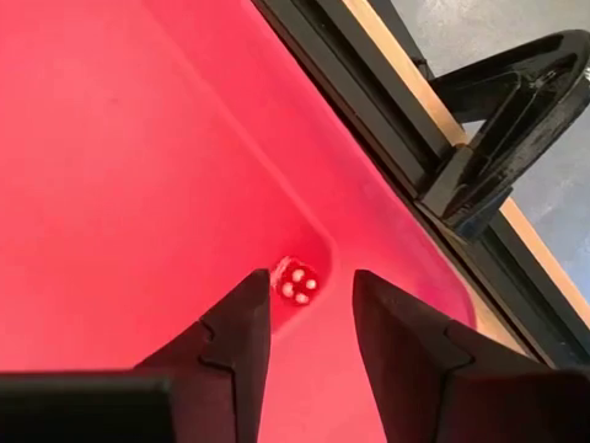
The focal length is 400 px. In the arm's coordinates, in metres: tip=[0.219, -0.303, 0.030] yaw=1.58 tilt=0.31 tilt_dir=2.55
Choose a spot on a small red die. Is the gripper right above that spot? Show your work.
Small red die: at (295, 278)
Spot straight below the gripper: (288, 258)
Gap right in the picture ≈ 0.003 m
Gap up in the picture ≈ -0.008 m
Picture right, in the arm's axes = (cos(yaw), sin(yaw)) = (cos(1.58), sin(1.58)) = (-0.009, 1.000)
Picture up, in the arm's axes = (-sin(yaw), cos(yaw)) = (-1.000, -0.009)
Move = gap right · picture right + gap up · picture up = 0.003 · (-0.009, 1.000) + (-0.008) · (-1.000, -0.009) = (0.008, 0.003) m
Goal = tip + move = (0.219, -0.303) + (0.008, 0.003) = (0.227, -0.300) m
Length of the move = √(0.008² + 0.003²) = 0.009 m
Lined up (within 0.02 m)? 0.009 < 0.02, so yes
